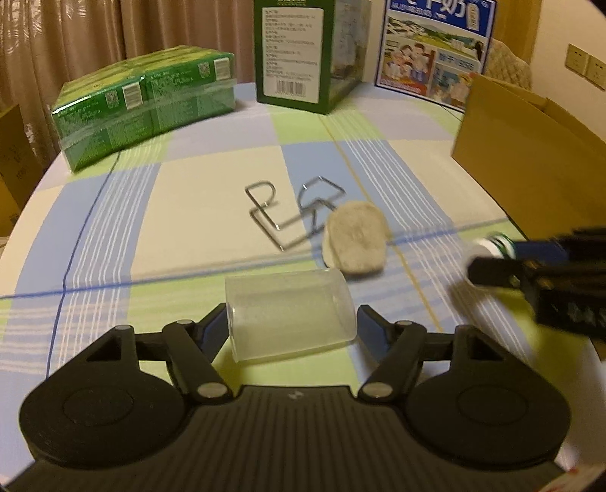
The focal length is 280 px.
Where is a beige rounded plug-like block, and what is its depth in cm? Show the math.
Pixel: (356, 231)
Edge pixels: (351, 274), (360, 201)
Size in pixels = sqrt((360 - 351)^2 + (274 - 201)^2) = 74 px
True size: about 5.2 cm
Depth = focal length * true size / size in pixels = 280 * 5.2 / 74 = 19.7 cm
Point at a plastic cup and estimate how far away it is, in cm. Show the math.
Pixel: (293, 311)
Edge pixels: (286, 272), (295, 352)
Size in pixels = sqrt((295 - 286)^2 + (352 - 272)^2) = 81 px
True size: about 4.8 cm
Depth = focal length * true size / size in pixels = 280 * 4.8 / 81 = 16.6 cm
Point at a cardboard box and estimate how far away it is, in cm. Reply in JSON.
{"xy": [529, 152], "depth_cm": 21.1}
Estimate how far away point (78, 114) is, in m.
0.248
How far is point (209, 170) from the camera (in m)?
0.293
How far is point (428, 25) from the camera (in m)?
0.392
